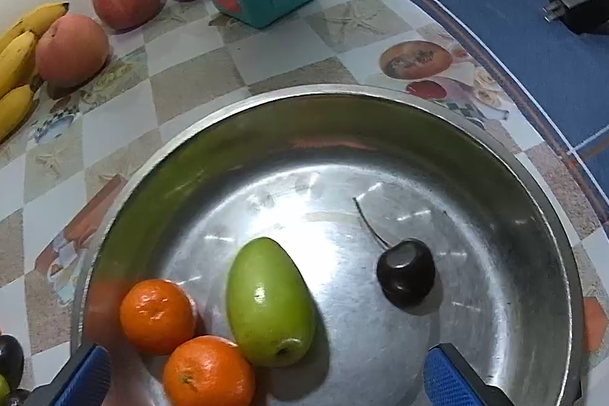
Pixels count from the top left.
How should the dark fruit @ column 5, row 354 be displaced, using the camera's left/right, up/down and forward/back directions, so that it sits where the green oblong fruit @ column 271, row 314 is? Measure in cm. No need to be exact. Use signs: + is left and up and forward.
(-17, 5, -5)
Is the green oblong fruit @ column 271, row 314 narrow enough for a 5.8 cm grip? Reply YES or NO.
YES
